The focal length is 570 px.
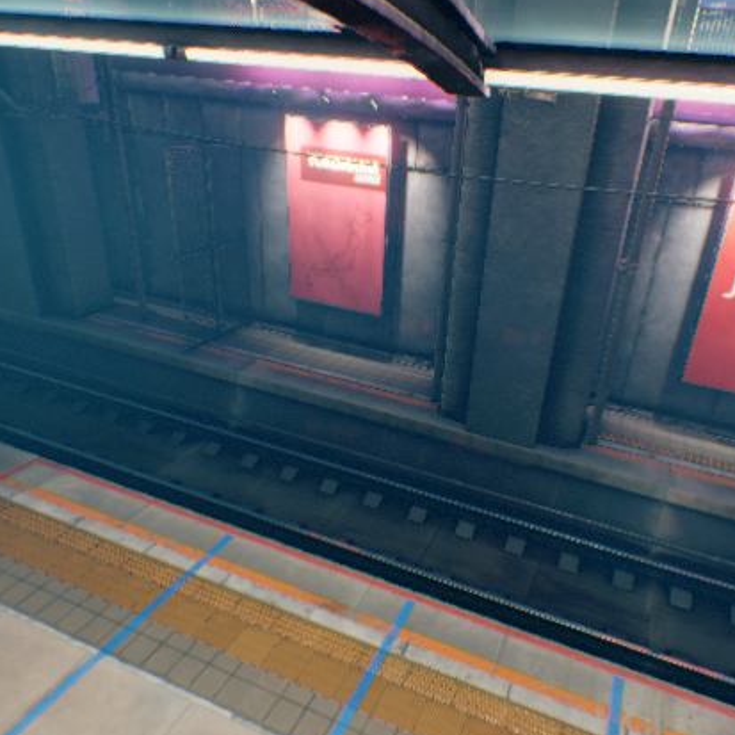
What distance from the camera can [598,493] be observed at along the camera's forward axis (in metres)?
11.0

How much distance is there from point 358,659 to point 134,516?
4501 mm

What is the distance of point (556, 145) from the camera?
916cm

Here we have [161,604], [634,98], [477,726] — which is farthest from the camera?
[634,98]

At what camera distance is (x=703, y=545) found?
10127 mm

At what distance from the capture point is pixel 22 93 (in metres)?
14.9

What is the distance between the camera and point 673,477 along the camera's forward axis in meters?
10.5

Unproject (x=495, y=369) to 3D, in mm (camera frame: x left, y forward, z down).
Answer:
(-2615, 11165, 45)

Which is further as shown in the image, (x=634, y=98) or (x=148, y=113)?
(x=148, y=113)

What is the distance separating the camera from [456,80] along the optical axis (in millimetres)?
3470

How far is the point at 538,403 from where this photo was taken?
1098 centimetres

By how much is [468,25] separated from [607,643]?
8.62 metres

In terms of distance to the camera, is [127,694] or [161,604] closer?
[127,694]

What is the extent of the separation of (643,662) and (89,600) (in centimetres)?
790

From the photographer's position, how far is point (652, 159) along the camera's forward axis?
9204mm

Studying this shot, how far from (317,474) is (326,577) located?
4430 mm

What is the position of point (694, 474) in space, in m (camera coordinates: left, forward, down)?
(-6.61, 10.65, 2.16)

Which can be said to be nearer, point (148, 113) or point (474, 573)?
point (474, 573)

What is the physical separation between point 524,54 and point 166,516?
847cm

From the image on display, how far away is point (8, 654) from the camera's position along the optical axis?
7277mm

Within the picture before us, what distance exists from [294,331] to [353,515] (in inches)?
263

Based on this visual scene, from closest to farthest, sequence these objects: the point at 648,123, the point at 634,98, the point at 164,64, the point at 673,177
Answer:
the point at 634,98 < the point at 648,123 < the point at 673,177 < the point at 164,64

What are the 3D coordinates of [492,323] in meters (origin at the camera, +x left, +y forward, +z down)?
(-2.47, 10.84, -0.85)
